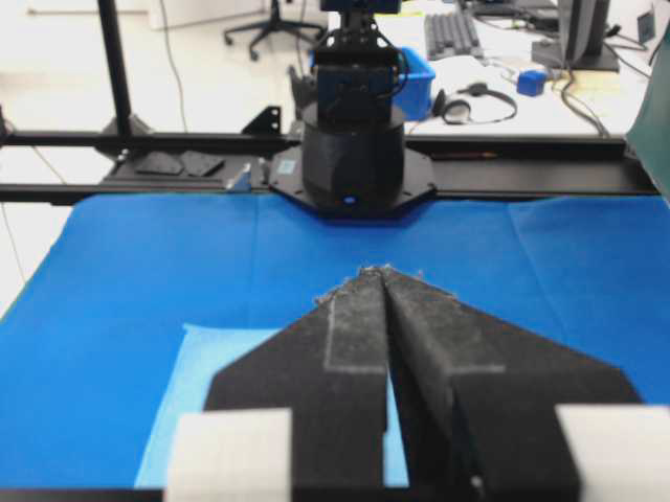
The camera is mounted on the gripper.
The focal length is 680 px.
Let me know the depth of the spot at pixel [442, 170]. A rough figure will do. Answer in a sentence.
The spot at pixel [442, 170] appears at a camera distance of 797 mm.
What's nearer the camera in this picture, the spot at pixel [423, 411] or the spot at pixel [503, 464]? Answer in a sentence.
Of the spot at pixel [503, 464] and the spot at pixel [423, 411], the one nearer the lens is the spot at pixel [503, 464].
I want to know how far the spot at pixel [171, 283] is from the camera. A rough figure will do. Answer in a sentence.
The camera is separated from the spot at pixel [171, 283] by 606 mm.
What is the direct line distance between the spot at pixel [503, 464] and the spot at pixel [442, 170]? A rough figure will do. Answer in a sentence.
The vector from the spot at pixel [503, 464] to the spot at pixel [442, 170] has a length of 740 mm.
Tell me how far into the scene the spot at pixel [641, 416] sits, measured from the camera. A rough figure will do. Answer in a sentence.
The camera's distance to the spot at pixel [641, 416] comes out to 78 mm.
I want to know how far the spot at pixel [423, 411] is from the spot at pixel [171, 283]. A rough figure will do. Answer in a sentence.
The spot at pixel [423, 411] and the spot at pixel [171, 283] are 505 mm apart.
